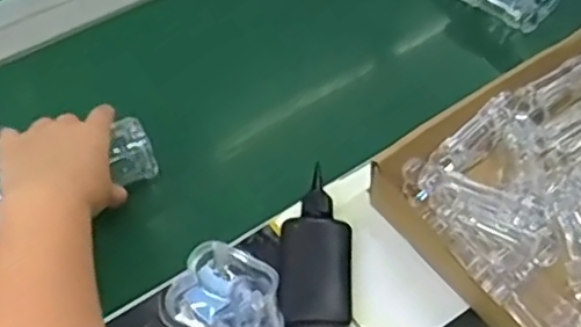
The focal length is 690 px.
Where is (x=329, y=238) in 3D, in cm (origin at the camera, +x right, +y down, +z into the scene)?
(3.2, 5.9, 54.2)

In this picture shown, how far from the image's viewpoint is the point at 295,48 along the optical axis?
3.890 feet

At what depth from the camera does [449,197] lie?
1.715ft

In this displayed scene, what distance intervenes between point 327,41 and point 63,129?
66.8 cm

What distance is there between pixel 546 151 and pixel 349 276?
212 mm

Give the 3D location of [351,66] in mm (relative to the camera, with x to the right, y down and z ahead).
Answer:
(105, -162, 1176)

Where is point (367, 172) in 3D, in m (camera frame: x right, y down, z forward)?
(0.062, 0.007, 0.554)

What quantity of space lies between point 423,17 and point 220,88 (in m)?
0.394

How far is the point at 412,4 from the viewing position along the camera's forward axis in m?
1.038

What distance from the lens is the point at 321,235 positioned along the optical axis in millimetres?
541

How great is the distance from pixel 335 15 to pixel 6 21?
47.6 centimetres

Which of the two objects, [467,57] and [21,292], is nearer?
[21,292]

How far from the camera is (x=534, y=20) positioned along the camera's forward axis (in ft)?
2.258

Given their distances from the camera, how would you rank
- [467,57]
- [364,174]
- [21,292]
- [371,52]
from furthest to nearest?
[371,52], [467,57], [364,174], [21,292]

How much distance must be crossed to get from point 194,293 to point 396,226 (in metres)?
0.201

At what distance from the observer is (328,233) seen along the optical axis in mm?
544

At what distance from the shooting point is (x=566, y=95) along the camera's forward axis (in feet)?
2.087

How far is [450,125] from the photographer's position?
59.3 cm

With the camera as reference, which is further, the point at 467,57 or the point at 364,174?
the point at 467,57

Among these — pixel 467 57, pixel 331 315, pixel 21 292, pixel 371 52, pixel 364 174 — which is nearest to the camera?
pixel 21 292

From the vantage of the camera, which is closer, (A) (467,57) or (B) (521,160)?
(B) (521,160)

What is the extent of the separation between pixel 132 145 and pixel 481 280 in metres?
0.296

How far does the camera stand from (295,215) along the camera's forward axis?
1.832 ft
